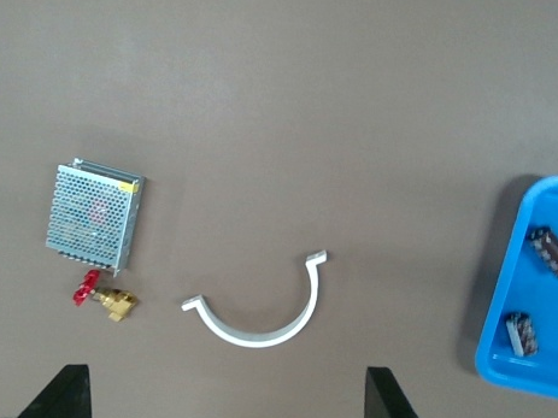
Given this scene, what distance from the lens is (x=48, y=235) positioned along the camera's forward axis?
1.925ft

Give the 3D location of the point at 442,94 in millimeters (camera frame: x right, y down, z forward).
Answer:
(192, -134, 558)

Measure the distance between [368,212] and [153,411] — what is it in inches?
16.26

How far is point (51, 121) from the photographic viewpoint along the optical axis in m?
0.594

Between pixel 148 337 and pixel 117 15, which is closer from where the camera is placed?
pixel 117 15

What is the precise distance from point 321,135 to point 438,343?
308mm

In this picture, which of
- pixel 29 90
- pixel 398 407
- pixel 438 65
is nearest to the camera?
pixel 398 407

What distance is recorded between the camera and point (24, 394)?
665 mm

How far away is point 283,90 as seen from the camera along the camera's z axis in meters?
0.569

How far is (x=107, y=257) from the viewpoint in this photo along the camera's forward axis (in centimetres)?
58.2

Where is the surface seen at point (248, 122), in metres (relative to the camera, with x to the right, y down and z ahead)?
(-0.038, -0.107, 0.579)

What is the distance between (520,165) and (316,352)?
1.126 feet

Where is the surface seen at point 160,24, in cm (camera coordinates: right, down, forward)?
(-14.4, -22.5, 56.5)

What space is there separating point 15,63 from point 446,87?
21.17 inches

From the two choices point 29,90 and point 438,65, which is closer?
point 438,65

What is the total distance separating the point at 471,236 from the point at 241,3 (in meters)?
0.397

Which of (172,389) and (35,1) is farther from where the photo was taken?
(172,389)

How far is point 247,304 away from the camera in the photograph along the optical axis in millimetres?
618

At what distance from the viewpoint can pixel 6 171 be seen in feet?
2.000

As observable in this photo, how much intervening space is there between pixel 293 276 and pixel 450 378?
247 millimetres

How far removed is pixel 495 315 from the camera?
1.851 ft

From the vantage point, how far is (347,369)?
62.4 cm

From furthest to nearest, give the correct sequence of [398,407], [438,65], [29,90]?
[29,90] > [438,65] > [398,407]
